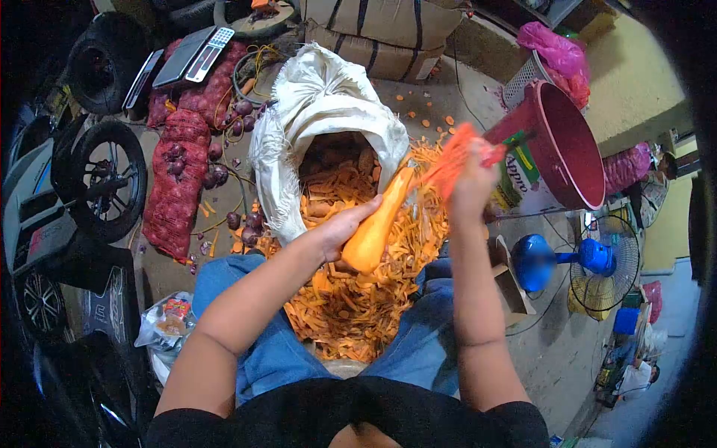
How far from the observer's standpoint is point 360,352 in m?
0.759

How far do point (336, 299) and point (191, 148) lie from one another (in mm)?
772

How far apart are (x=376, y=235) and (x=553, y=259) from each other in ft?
4.266

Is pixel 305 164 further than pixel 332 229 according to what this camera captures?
Yes

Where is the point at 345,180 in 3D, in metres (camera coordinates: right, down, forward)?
(-0.033, -0.149, 0.701)

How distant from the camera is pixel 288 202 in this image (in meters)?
0.594

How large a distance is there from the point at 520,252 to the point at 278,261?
43.24 inches

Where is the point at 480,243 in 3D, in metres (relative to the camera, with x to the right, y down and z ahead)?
(0.155, 0.018, 0.259)

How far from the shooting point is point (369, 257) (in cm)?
29.3

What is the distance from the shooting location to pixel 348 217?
287mm

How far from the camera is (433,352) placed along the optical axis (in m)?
0.352

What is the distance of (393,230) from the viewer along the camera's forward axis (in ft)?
2.088

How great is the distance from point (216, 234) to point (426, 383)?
0.840 m

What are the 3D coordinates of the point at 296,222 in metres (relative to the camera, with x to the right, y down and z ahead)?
(-0.158, -0.016, 0.597)

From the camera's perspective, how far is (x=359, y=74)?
1.678 feet

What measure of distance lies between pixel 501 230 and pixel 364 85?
0.881 metres

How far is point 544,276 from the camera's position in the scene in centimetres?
92.1

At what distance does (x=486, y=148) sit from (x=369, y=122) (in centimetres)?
29.0

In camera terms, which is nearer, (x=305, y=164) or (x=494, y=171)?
(x=494, y=171)

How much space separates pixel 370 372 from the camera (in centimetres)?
41.0
